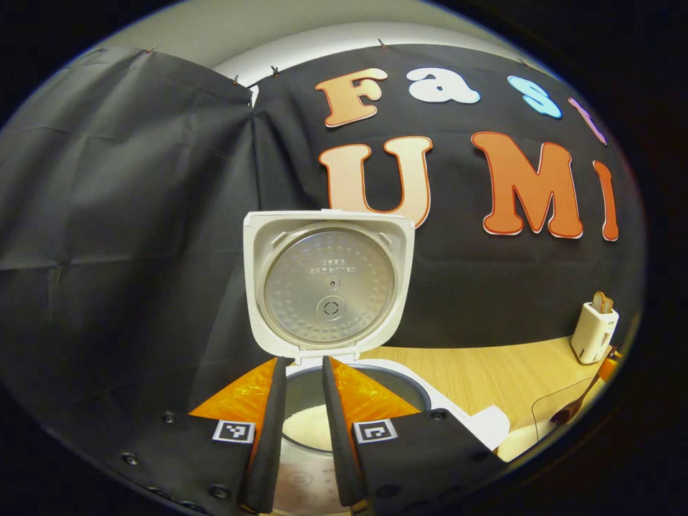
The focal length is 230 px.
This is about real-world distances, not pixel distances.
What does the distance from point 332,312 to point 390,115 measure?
656 millimetres

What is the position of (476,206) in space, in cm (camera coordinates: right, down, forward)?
(34.3, -14.7, 50.4)

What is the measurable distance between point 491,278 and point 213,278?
31.45 inches

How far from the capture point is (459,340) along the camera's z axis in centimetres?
59.0

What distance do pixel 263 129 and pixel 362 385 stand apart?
1067 mm

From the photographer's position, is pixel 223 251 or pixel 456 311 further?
pixel 223 251

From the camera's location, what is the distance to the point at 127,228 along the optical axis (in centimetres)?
37.5

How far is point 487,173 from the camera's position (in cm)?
47.4

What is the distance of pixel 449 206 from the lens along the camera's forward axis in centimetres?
53.3

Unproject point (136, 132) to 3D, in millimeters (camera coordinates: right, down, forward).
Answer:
(-591, -447, 369)

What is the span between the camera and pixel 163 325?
45.7 centimetres

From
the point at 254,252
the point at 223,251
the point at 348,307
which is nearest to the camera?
the point at 254,252

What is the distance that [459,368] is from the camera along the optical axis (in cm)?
49.2

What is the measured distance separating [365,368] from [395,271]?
0.171m

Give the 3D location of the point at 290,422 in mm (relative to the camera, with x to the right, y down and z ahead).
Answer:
(-66, 285, 258)

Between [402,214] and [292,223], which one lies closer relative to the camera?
[292,223]

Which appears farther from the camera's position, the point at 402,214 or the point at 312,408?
the point at 402,214

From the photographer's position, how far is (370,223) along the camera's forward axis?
311mm

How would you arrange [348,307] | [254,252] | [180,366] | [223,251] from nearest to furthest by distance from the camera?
[254,252] → [348,307] → [180,366] → [223,251]

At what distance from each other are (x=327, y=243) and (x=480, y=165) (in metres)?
0.492

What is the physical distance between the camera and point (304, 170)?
0.725m

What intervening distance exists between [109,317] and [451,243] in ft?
2.913

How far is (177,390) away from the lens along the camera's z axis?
1.435 feet
